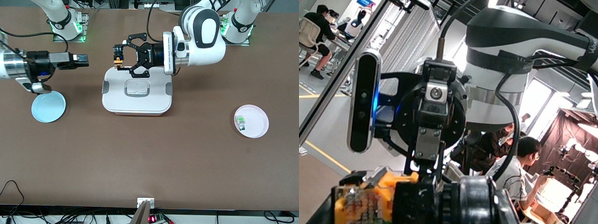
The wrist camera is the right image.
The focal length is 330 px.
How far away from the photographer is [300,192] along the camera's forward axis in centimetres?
103.5

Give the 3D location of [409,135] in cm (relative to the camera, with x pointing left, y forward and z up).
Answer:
(3.7, 31.2, -2.1)

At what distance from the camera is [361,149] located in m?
0.302

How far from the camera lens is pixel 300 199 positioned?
1.003 m

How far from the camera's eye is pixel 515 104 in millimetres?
464

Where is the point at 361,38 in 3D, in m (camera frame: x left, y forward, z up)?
(0.332, 1.225, 0.280)

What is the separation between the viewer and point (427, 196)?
5.44 inches

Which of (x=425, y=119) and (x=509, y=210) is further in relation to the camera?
(x=425, y=119)

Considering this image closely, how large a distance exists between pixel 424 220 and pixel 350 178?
0.037 metres

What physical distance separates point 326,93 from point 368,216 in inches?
46.89

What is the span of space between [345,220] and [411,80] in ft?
0.676

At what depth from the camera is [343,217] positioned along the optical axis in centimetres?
13.6

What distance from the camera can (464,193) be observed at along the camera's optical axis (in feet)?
0.471

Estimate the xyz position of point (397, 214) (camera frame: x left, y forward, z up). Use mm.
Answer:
(21, 135, -40)

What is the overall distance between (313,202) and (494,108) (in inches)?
31.52

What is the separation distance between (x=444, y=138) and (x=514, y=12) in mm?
222

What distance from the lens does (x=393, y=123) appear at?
0.312 metres

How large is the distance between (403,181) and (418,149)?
0.147m

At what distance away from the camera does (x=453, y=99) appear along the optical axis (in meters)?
0.318

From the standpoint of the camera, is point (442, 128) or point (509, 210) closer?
point (509, 210)
